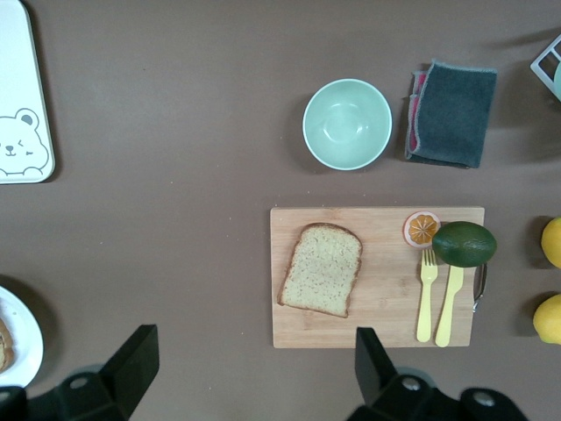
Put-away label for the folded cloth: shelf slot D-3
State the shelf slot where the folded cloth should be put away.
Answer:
The folded cloth should go in shelf slot D-3.
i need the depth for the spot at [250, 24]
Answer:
Roughly 484 millimeters
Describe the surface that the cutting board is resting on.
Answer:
The cutting board is resting on a plain, flat, grayish-brown surface.
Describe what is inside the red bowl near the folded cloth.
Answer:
The bowl near the folded cloth is light green rather than red, and it is empty.
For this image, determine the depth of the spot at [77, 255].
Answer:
Roughly 558 millimeters
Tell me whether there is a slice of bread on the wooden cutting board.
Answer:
Yes, a slice of bread is lying on the wooden cutting board.
